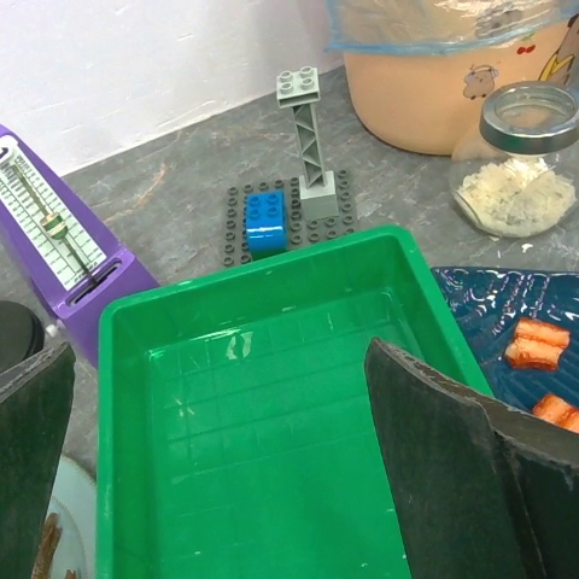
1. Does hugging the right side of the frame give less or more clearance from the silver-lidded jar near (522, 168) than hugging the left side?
Less
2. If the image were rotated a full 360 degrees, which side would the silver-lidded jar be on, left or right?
Right
